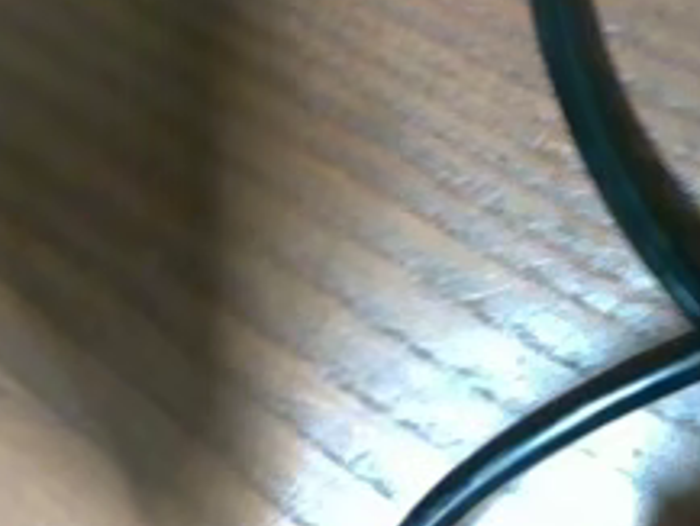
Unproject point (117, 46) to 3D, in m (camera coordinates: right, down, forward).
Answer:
(-0.028, -0.027, 0.141)

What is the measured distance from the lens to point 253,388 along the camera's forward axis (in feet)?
0.43

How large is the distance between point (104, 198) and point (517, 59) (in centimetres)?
5.9

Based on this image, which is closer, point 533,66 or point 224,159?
point 533,66

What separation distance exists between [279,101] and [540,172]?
34 millimetres

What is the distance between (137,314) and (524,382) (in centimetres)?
5.4

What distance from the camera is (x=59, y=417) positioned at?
0.486 ft

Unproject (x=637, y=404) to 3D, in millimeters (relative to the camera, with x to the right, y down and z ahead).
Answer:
(29, 14, 102)

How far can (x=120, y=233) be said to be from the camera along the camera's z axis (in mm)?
141

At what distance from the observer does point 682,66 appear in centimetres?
10.5

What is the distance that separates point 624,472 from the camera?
0.11 m

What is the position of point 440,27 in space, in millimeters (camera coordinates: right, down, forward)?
(10, -26, 118)

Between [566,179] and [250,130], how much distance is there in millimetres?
41

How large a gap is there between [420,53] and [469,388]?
38 mm

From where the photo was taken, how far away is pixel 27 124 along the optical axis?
0.489ft

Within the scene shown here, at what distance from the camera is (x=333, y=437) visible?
0.13 m

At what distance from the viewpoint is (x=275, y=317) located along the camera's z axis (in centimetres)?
13.0

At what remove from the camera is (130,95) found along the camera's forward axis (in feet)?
0.46

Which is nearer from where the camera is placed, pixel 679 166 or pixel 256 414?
pixel 679 166

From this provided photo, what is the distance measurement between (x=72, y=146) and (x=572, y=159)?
69mm
